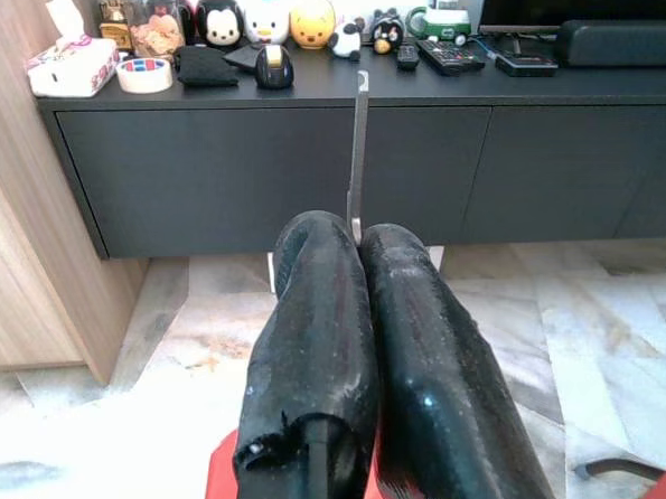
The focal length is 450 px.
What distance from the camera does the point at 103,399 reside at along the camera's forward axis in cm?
91.1

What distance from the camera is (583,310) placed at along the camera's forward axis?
111.3 cm

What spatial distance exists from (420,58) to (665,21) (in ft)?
1.614

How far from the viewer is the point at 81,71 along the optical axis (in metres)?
0.722

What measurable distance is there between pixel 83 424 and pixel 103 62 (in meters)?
0.675

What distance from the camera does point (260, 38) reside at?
960 millimetres

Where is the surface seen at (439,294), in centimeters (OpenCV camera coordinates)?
(1.6, 0.7, 6.7)

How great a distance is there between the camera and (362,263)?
0.079m

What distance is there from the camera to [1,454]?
82.5 cm

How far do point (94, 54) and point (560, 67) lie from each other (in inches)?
34.40

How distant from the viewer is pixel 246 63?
2.794 ft

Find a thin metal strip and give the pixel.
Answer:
(358, 156)

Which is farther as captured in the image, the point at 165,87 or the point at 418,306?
the point at 165,87

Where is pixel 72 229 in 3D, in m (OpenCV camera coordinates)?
(-0.478, -0.036, 0.826)

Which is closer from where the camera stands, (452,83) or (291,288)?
(291,288)

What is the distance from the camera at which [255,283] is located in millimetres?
1182

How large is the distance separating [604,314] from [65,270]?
1.188 metres
